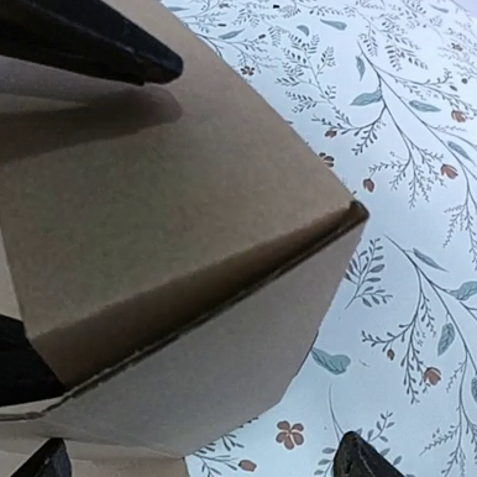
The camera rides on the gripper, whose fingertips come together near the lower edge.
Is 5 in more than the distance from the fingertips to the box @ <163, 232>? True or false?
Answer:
true
